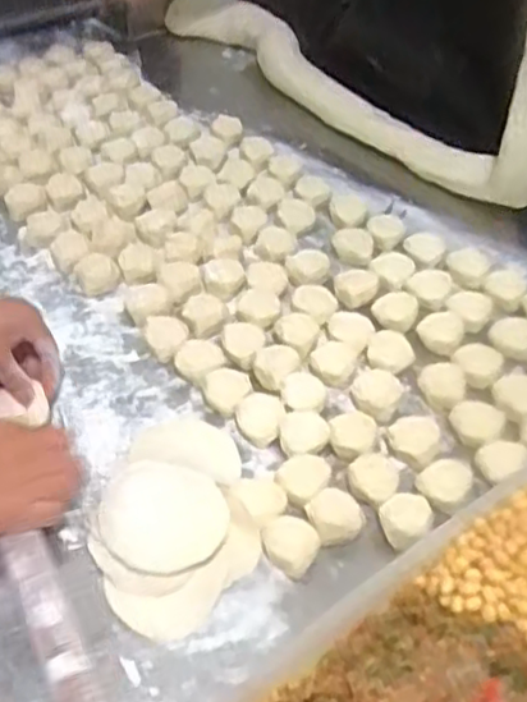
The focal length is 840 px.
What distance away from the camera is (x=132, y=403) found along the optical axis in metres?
0.734

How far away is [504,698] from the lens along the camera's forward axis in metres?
0.439

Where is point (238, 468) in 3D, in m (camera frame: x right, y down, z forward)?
(-0.020, 0.093, 0.683)

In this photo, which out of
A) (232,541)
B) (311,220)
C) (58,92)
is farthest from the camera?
(58,92)

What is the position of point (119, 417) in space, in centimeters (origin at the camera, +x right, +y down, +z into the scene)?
(-12.2, 5.6, 72.1)

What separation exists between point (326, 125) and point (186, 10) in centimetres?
28.7

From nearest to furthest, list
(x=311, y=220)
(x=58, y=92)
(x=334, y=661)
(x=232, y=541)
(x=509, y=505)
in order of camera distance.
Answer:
1. (x=334, y=661)
2. (x=509, y=505)
3. (x=232, y=541)
4. (x=311, y=220)
5. (x=58, y=92)

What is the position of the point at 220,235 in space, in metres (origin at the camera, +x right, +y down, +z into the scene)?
(-0.044, -0.118, 0.860)

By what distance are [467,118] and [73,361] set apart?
63.3cm

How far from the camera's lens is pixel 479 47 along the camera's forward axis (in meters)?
1.018

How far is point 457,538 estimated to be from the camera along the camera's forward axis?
1.654ft

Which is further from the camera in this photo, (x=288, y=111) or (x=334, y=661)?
(x=288, y=111)

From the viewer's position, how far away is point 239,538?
619 mm

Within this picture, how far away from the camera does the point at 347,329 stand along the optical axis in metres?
0.779

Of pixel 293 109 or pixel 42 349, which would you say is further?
pixel 293 109

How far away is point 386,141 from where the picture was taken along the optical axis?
1.028 metres

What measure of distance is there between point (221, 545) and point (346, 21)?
0.741m

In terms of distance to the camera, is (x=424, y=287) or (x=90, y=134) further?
(x=90, y=134)

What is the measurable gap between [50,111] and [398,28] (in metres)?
0.429

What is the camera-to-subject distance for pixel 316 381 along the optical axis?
2.453ft

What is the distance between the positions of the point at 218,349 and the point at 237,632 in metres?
0.251

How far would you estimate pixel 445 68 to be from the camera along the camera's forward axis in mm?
1033

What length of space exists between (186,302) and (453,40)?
19.54 inches
